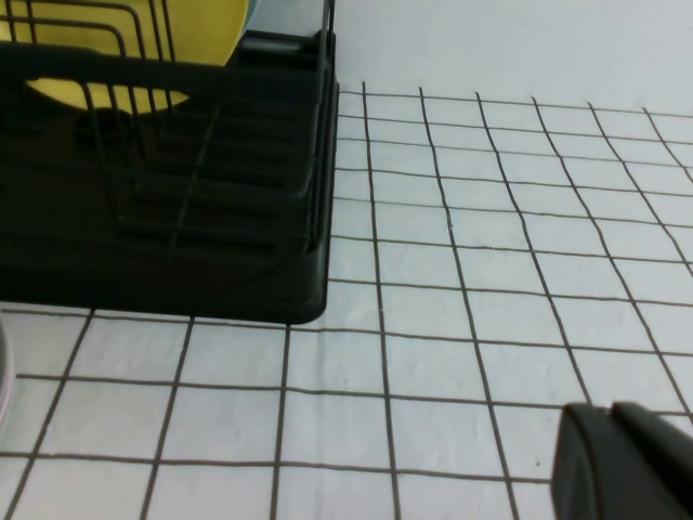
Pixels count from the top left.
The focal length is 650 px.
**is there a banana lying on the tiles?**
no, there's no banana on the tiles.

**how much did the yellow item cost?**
i can't tell its price from a photo.

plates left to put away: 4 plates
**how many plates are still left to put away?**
4 plates

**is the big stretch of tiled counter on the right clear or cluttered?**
it's mostly clear, with just bare tiles showing.

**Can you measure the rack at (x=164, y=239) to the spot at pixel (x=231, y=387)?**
Around 10.4 centimeters, point to point.

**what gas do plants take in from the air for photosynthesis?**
carbon dioxide

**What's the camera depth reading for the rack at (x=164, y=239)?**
The rack at (x=164, y=239) sits about 38.5 centimeters away.

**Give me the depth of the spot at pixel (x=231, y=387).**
I'd estimate 33.4 centimeters.

